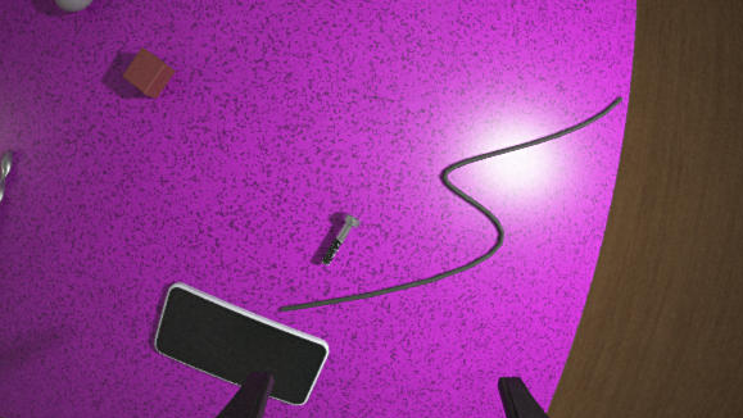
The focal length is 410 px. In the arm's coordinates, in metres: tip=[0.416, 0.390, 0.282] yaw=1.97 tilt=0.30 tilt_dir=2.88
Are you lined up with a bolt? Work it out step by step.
Bolt: at (340, 236)
Spot straight below the gripper: (342, 251)
Error right in the image ≈ -0.003 m
Error up in the image ≈ 0.014 m
Image right, in the arm's axes = (cos(yaw), sin(yaw)) = (cos(1.97), sin(1.97)) = (-0.389, 0.921)
Image up, in the arm's axes = (-sin(yaw), cos(yaw)) = (-0.921, -0.389)
Move = error right × image right + error up × image up = -0.003 × (-0.389, 0.921) + 0.014 × (-0.921, -0.389) = (-0.012, -0.008) m
Goal = tip + move = (0.416, 0.390) + (-0.012, -0.008) = (0.404, 0.382) m
Distance to move = √((-0.012)² + (-0.008)²) = 0.014 m
Lined up (within 0.02 m)? 0.014 < 0.02, so yes
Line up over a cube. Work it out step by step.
Cube: at (148, 73)
Spot straight below the gripper: (342, 251)
Error right in the image ≈ -0.149 m
Error up in the image ≈ 0.141 m
Image right, in the arm's axes = (cos(yaw), sin(yaw)) = (cos(1.97), sin(1.97)) = (-0.389, 0.921)
Image up, in the arm's axes = (-sin(yaw), cos(yaw)) = (-0.921, -0.389)
Move = error right × image right + error up × image up = -0.149 × (-0.389, 0.921) + 0.141 × (-0.921, -0.389) = (-0.072, -0.192) m
Goal = tip + move = (0.416, 0.390) + (-0.072, -0.192) = (0.344, 0.198) m
Distance to move = √((-0.072)² + (-0.192)²) = 0.205 m
Already lined up (within 0.02 m)? 0.205 ≥ 0.02, so no
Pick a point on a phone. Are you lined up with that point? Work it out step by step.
Phone: at (238, 344)
Spot straight below the gripper: (342, 251)
Error right in the image ≈ -0.091 m
Error up in the image ≈ -0.077 m
Image right, in the arm's axes = (cos(yaw), sin(yaw)) = (cos(1.97), sin(1.97)) = (-0.389, 0.921)
Image up, in the arm's axes = (-sin(yaw), cos(yaw)) = (-0.921, -0.389)
Move = error right × image right + error up × image up = -0.091 × (-0.389, 0.921) + (-0.077) × (-0.921, -0.389) = (0.106, -0.054) m
Goal = tip + move = (0.416, 0.390) + (0.106, -0.054) = (0.522, 0.336) m
Distance to move = √(0.106² + (-0.054)²) = 0.119 m
Lined up (within 0.02 m)? 0.119 ≥ 0.02, so no
